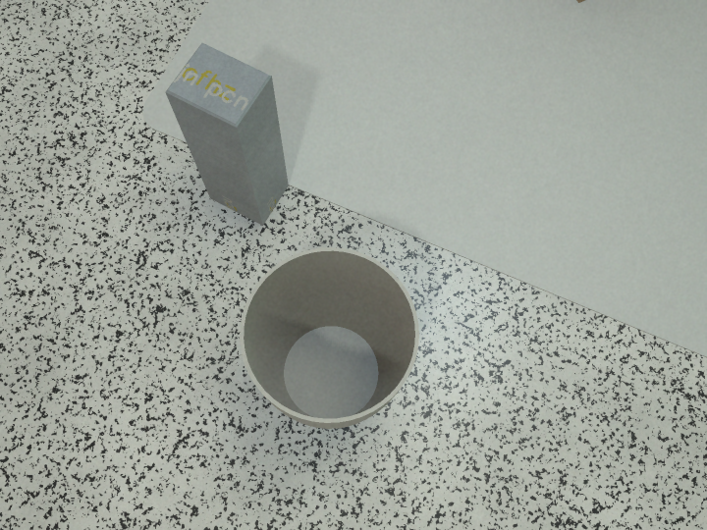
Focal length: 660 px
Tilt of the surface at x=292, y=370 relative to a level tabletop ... 0 degrees
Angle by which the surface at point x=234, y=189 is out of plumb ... 0 degrees
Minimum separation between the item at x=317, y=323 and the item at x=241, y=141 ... 4.8 centimetres
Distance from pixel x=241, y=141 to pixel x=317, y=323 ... 9.2 centimetres
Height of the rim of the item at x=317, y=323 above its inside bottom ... 7.8 centimetres
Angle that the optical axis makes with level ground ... 71 degrees
